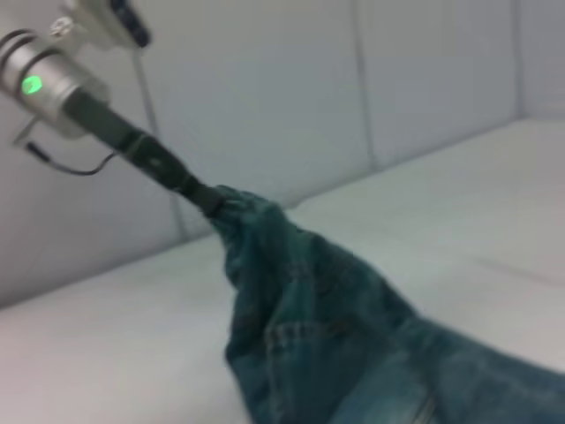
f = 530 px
(1) Of the surface at 119,401 and the surface at 194,311, which has the smaller depth?
A: the surface at 194,311
B: the surface at 119,401
Solution: B
(2) What is the depth value of the surface at 548,385?
A: 389 mm
B: 597 mm
C: 253 mm
Solution: A
(3) For this image, determine the depth of the surface at 56,403.
A: 520 mm
B: 818 mm
Solution: A
